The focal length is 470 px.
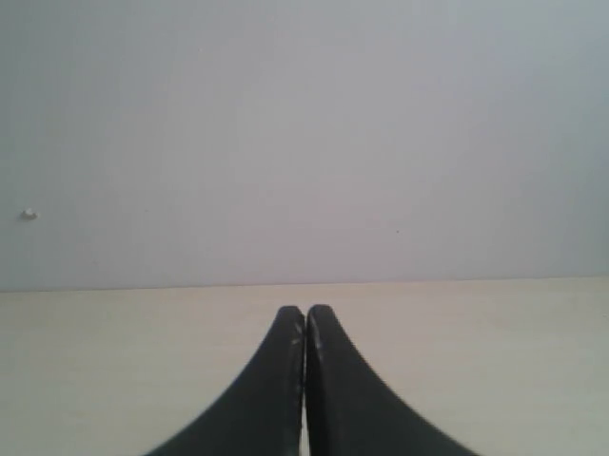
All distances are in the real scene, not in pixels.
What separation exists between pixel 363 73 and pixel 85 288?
51.8 centimetres

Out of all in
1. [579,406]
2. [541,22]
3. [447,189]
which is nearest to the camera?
[579,406]

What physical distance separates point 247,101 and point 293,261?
24.0 cm

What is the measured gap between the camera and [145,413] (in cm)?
45.2

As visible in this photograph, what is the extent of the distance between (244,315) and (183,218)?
16.9cm

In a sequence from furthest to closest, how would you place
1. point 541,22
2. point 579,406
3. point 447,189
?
point 447,189, point 541,22, point 579,406

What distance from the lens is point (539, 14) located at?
560 millimetres

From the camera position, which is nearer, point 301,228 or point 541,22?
point 541,22

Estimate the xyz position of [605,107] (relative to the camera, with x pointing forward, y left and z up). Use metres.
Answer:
(0.598, -0.382, 0.129)

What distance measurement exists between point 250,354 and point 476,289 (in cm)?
33.4

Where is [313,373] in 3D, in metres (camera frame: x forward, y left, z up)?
(0.093, -0.002, -0.033)

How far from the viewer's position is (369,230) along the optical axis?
2.195ft

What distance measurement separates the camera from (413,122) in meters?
0.613

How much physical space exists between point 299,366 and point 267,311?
55.5 centimetres

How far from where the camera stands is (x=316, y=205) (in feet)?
2.161

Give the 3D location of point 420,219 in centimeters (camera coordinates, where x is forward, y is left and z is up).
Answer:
(66.2, -16.5, -1.4)

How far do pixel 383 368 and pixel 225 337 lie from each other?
0.632 ft

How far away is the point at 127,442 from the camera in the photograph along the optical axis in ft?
1.372

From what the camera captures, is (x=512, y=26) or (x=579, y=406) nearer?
(x=579, y=406)

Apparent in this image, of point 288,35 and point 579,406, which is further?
point 288,35

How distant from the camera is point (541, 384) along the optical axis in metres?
0.467

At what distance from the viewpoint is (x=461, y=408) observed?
1.442 feet

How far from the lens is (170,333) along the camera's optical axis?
0.588 metres
